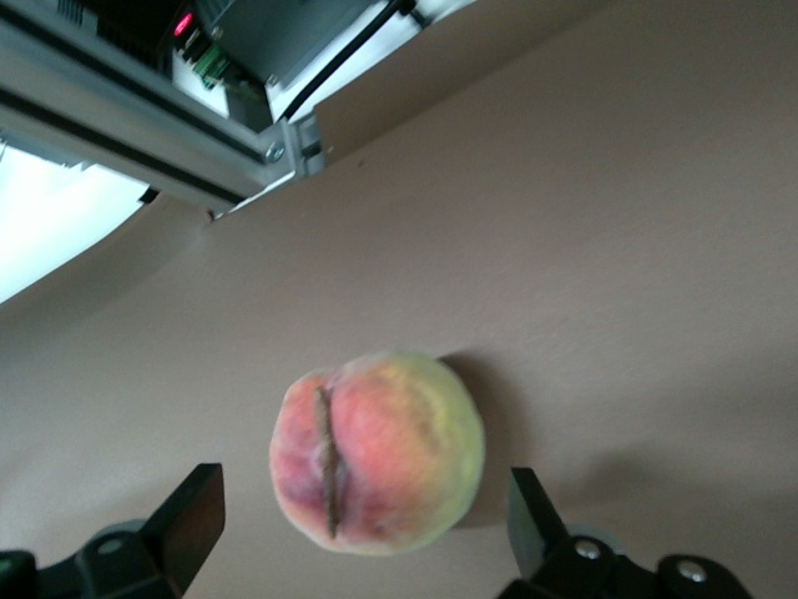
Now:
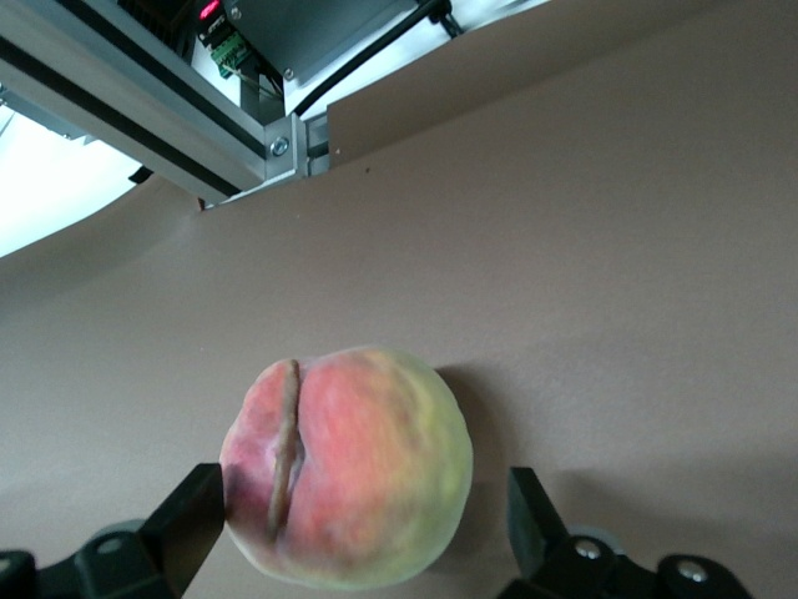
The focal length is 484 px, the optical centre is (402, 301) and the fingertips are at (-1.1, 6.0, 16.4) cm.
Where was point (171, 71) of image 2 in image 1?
[162, 96]
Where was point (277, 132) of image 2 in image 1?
[271, 139]
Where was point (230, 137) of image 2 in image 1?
[226, 149]
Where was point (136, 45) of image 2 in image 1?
[127, 77]
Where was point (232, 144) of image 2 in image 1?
[229, 155]
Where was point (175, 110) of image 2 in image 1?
[170, 130]
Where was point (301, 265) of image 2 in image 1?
[313, 260]
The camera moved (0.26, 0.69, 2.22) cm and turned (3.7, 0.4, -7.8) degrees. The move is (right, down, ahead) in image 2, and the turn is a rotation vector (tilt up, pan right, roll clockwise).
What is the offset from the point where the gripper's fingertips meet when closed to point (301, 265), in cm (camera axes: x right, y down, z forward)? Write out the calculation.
Match in image 1: (313, 260)
Lens distortion: small, but the parallax is too slight for a reliable depth
Depth by eye ≈ 24.9 cm
Right of the camera = (x − centre x) × depth / focal length = (301 − 402) × 24.9 / 484 = -5.2 cm
Down from the camera = (y − centre y) × depth / focal length = (265 − 301) × 24.9 / 484 = -1.9 cm
Offset = (right, down, depth) − fingertips = (-5.2, -1.9, 24.9) − (-1.1, 6.0, 16.4) = (-4.1, -7.9, 8.5) cm
Between the fingers? no
